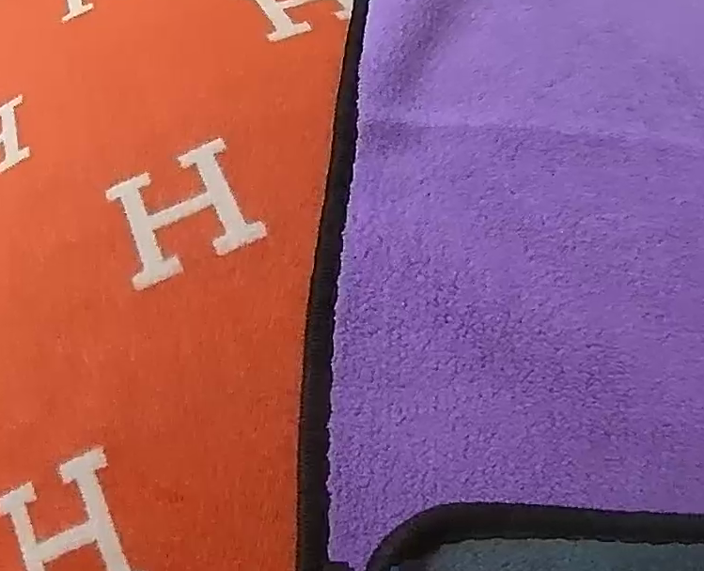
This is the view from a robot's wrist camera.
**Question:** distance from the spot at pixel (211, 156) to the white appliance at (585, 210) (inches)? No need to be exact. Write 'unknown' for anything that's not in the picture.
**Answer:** unknown

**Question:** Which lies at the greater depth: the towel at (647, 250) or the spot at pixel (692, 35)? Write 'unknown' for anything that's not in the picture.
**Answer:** The spot at pixel (692, 35).

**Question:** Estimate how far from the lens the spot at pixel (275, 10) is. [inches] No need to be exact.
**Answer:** 9 in.

